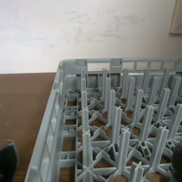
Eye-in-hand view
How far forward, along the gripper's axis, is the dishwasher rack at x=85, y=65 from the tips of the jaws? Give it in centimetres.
about 35.2 cm
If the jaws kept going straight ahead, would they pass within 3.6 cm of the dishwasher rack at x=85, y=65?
no
